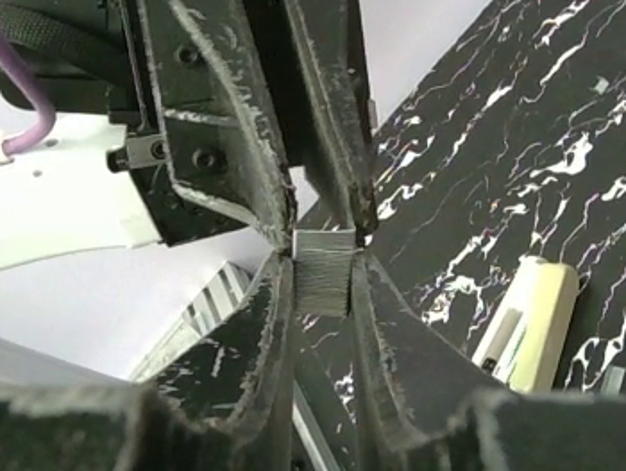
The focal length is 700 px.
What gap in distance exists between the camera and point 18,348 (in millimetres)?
454

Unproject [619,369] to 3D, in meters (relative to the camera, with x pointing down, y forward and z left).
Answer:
(0.089, 0.467, -0.205)

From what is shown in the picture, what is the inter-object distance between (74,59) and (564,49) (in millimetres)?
499

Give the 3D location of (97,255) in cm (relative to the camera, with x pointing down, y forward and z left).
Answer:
(2.1, 80.1, 24.2)

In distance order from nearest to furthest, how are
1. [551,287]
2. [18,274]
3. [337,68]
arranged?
[337,68] < [551,287] < [18,274]

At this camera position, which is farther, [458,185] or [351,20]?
[458,185]

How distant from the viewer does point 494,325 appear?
0.520m

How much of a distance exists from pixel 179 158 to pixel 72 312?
2.286 ft

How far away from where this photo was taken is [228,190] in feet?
0.585

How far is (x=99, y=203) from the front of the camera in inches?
12.81

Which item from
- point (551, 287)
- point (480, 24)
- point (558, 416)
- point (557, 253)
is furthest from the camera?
point (480, 24)

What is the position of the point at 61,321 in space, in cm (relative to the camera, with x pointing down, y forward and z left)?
(9.8, 83.1, 29.1)

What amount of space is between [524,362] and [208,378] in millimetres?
440

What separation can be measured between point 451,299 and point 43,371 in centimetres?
32.1

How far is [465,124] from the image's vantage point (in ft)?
2.231

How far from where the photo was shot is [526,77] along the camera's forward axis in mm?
648

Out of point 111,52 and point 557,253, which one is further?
point 557,253

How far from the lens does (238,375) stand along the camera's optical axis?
85 mm

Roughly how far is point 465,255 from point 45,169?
1.265 feet

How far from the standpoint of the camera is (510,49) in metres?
0.682

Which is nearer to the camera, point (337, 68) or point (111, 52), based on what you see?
point (337, 68)

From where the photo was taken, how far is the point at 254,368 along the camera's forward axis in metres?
0.087

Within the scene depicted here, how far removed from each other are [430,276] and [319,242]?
496mm
